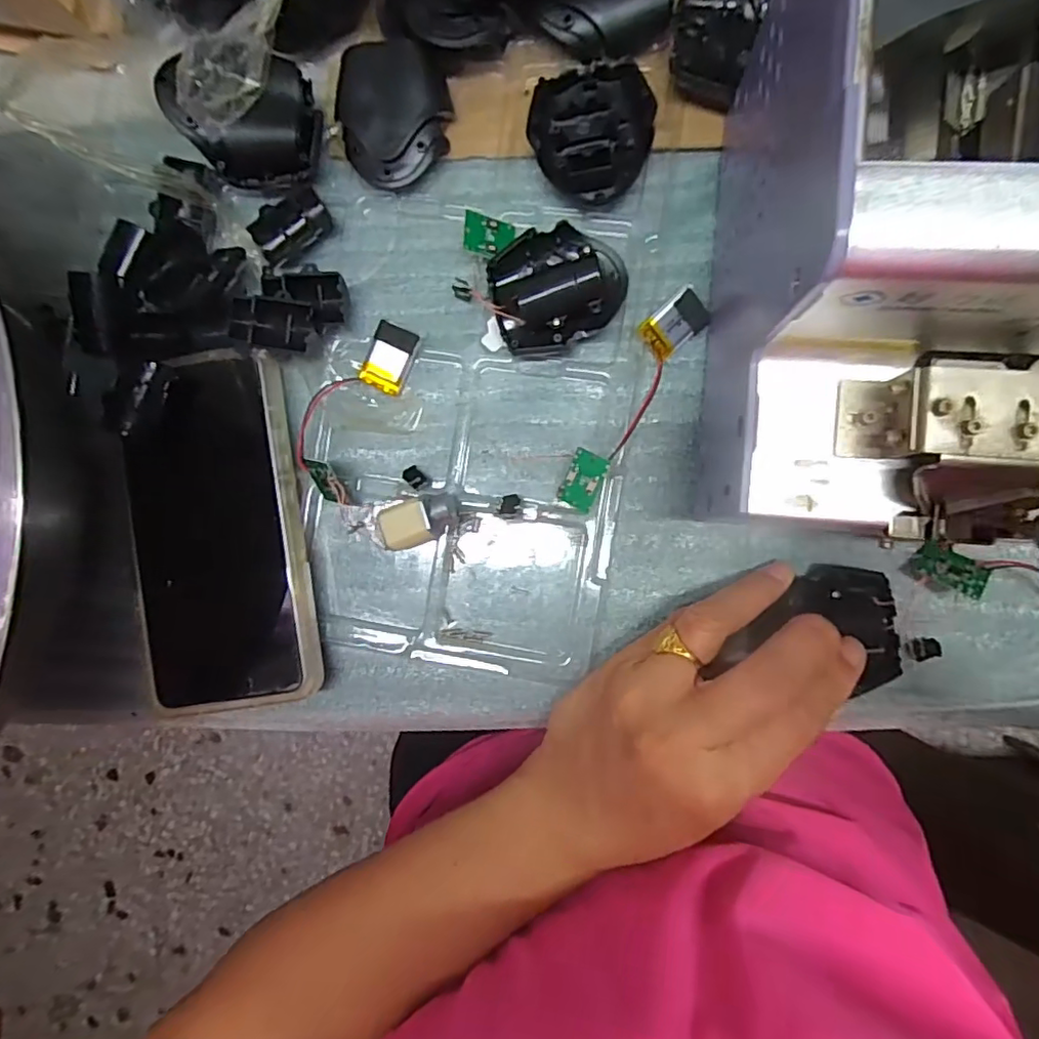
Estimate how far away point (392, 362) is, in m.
0.277
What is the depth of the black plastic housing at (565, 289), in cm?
26.9
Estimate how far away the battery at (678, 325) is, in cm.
27.1
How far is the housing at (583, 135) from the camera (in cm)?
26.8
